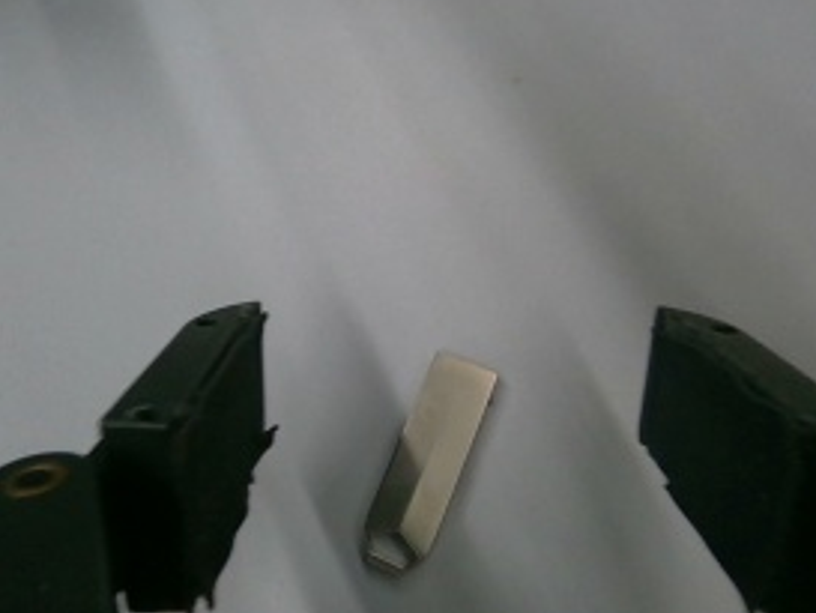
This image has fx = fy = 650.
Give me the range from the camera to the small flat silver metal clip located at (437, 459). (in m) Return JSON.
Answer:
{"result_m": 0.114}
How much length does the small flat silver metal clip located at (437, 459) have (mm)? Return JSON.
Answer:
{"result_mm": 39}
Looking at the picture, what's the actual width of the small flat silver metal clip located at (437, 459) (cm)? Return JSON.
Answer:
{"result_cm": 1.1}
